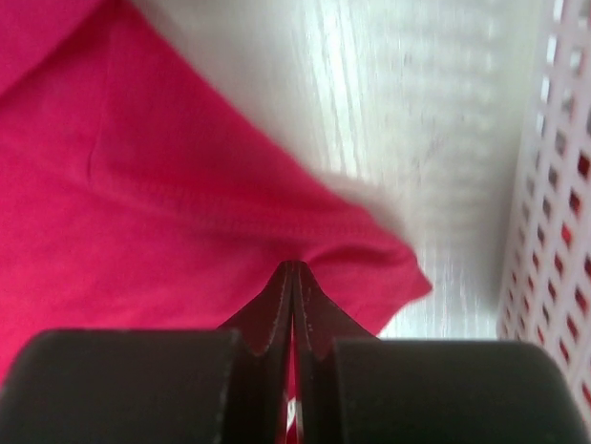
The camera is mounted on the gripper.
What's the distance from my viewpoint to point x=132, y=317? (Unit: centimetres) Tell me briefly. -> The camera is separated from point x=132, y=317 by 16.8 cm.
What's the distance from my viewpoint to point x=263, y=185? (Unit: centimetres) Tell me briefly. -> The camera is separated from point x=263, y=185 by 14.0 cm.
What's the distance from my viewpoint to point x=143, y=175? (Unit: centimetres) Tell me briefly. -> The camera is separated from point x=143, y=175 by 13.2 cm.
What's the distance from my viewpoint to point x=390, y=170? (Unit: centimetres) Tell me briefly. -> The camera is separated from point x=390, y=170 by 14.4 cm.
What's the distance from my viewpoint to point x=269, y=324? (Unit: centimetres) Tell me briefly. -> The camera is separated from point x=269, y=324 by 8.4 cm.
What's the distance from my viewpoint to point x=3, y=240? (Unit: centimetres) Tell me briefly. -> The camera is separated from point x=3, y=240 by 14.4 cm.
